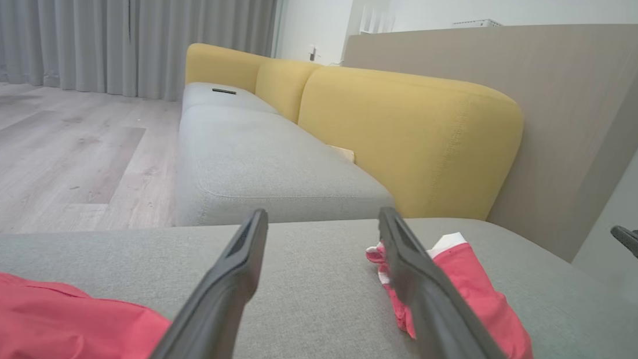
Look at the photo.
Input: What is the distance between the camera and pixel 37,18? Give it in meters. Answer in JSON.
Output: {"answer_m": 2.65}
Input: Compute the depth of pixel 381,280 in camera coordinates. Give it in meters. Answer in JSON.
Output: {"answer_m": 0.35}
Input: Between pixel 458,208 and pixel 118,45, what's closest to the camera? Answer in JSON.
Output: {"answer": "pixel 458,208"}
